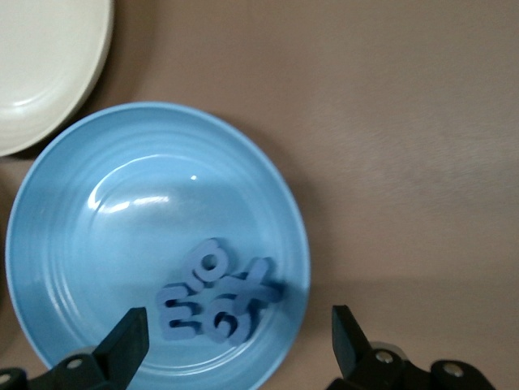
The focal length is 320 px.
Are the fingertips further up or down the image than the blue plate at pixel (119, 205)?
down
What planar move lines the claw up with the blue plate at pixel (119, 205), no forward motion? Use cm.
8.6 to the left, 4.7 up
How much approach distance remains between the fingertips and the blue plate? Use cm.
5.7
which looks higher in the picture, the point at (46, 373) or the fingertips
the fingertips
